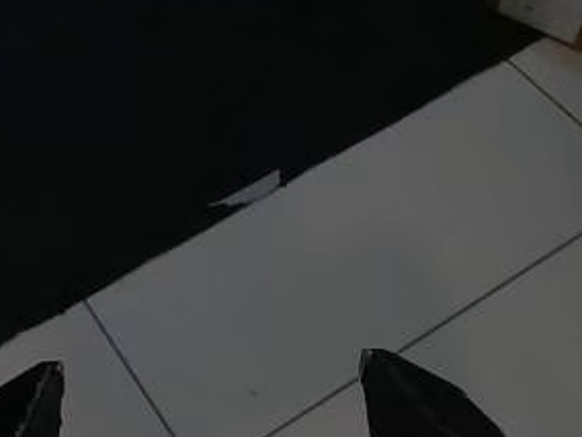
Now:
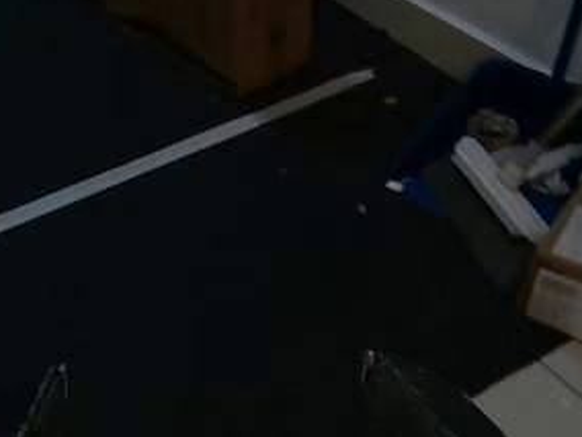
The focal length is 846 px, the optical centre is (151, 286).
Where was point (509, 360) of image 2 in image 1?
[475, 59]
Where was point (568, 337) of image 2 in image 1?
[540, 34]
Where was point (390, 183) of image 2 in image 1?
out of view
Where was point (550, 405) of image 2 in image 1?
[515, 104]
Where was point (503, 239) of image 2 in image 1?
out of view
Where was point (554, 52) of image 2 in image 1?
out of view
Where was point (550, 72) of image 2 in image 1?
out of view
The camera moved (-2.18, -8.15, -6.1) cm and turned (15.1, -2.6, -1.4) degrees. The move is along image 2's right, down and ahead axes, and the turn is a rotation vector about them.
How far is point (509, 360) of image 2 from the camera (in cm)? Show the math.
In image 1: (475, 59)
Lens distortion: small
Corrected for the turn = (475, 59) rotated by (-15.1, 2.6, 1.4) degrees = (511, 293)
Parallax in y = 293 − 360 = -67 px
Pixels from centre = 293 − 286 = 7 px
Depth = (focal length × move down − pixels from centre × move ahead) / parallax = (846 × (-8.15) − 7 × (-6.1)) / (-67) = (-6894.9 − (-42.7)) / (-67) = -6852.2 / (-67) = 102.3 cm
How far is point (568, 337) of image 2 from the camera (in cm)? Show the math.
In image 1: (540, 34)
Lens distortion: small
Corrected for the turn = (540, 34) rotated by (-15.1, 2.6, 1.4) degrees = (574, 271)
Parallax in y = 271 − 337 = -66 px
Pixels from centre = 271 − 286 = -15 px
Depth = (focal length × move down − pixels from centre × move ahead) / parallax = (846 × (-8.15) − (-15) × (-6.1)) / (-66) = (-6894.9 − 91.5) / (-66) = -6986.4 / (-66) = 105.9 cm
